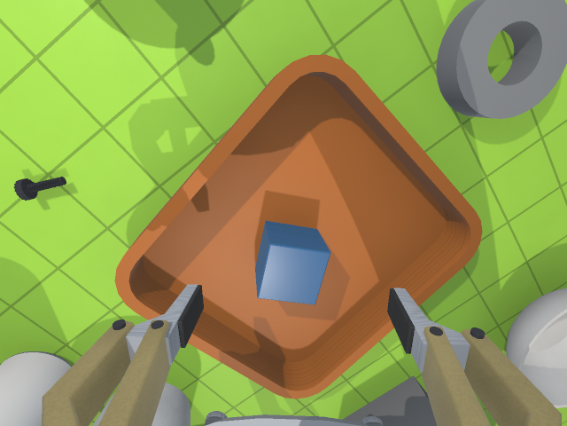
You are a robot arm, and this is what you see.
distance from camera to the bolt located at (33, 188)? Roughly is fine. Approximately 17 centimeters.
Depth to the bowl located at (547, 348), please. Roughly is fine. Approximately 28 centimeters.
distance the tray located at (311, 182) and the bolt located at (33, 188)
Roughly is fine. ~16 centimeters
